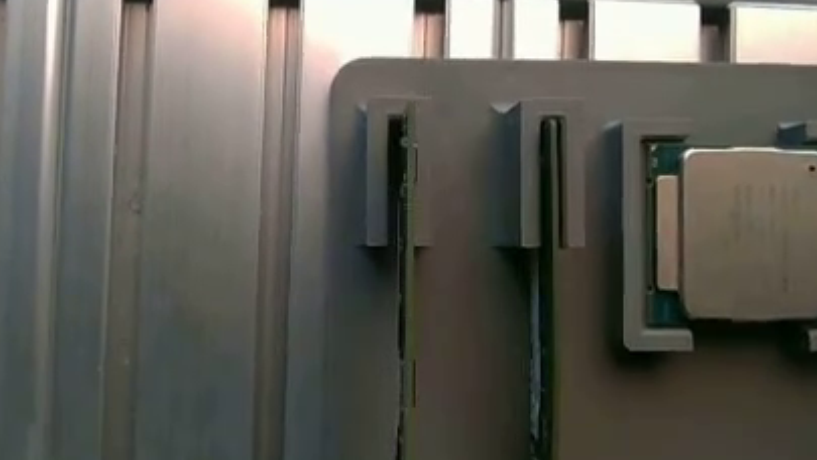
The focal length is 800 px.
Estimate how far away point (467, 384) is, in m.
0.21
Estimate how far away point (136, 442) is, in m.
0.21
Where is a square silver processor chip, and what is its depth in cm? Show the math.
Position in the image: (755, 202)
Opposite edges: (755, 150), (755, 321)
Apparent size = 321 - 150 = 171 px
True size: about 4.3 cm
Depth = focal length * true size / apparent size = 800 * 4.3 / 171 = 20.1 cm
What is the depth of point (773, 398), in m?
0.21
